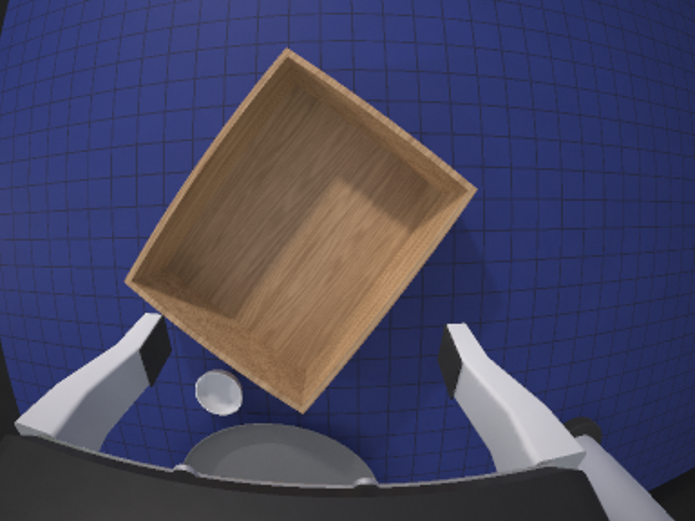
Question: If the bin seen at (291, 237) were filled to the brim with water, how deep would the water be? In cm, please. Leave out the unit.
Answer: 7.5

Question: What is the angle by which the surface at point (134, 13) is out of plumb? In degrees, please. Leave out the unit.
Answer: 90

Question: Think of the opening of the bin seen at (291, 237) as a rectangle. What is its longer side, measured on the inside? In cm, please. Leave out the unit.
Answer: 22.2

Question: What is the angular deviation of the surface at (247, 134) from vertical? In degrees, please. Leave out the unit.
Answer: 2

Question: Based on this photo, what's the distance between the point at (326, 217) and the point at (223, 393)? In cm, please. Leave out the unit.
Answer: 21.7

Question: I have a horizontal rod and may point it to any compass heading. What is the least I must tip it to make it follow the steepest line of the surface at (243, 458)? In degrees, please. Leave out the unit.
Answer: 1

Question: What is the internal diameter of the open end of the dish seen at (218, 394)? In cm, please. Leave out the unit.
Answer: 4.8

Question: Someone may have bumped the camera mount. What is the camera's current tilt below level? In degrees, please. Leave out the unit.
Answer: 81

